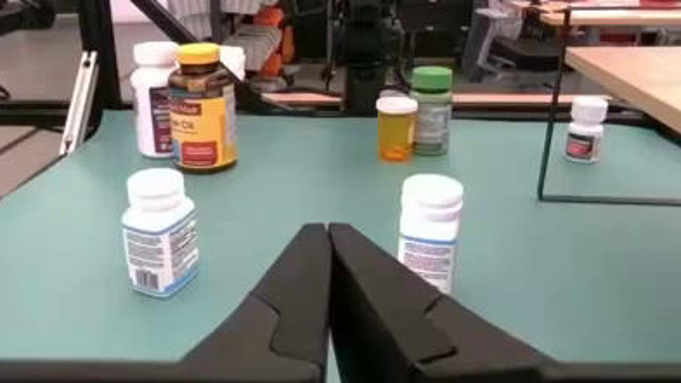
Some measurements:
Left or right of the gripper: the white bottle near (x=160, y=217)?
Left, as far as I can tell.

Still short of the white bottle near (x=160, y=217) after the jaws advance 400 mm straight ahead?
No

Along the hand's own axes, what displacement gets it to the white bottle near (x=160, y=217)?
It's 85 mm left, 124 mm down and 247 mm forward.

